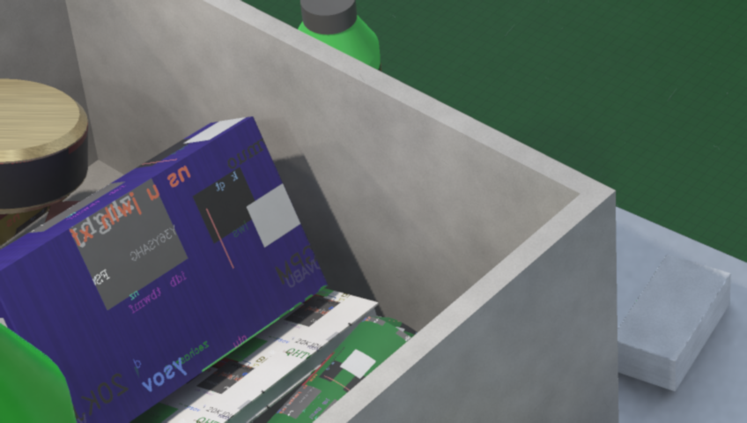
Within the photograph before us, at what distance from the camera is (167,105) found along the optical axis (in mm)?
1282

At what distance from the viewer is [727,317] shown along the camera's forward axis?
48.93 inches

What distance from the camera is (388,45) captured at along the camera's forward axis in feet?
8.66

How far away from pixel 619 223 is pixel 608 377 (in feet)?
0.58

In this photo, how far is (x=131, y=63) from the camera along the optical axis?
1.28 metres

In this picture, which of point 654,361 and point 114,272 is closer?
point 114,272

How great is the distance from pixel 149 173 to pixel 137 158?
0.640ft

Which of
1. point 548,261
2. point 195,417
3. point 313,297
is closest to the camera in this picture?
point 548,261

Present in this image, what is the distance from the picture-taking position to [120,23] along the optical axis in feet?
4.16

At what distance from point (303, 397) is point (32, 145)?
0.591ft

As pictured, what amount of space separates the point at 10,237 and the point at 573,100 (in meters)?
1.38

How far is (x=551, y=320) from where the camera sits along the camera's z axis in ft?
3.52

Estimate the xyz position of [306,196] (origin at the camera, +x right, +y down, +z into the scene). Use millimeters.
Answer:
(-34, -8, 1235)

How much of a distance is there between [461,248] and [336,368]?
0.10 m

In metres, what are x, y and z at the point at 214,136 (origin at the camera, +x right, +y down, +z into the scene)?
(-0.078, -0.037, 1.165)

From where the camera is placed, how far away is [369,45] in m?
1.30

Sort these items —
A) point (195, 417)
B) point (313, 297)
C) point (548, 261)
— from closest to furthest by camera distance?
point (548, 261) → point (195, 417) → point (313, 297)

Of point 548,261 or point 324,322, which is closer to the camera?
point 548,261

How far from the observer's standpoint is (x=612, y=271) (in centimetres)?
110.0

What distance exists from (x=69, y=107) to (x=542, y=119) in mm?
1384

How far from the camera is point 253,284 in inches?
45.93

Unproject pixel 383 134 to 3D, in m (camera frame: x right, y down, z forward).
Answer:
(0.005, -0.037, 1.153)
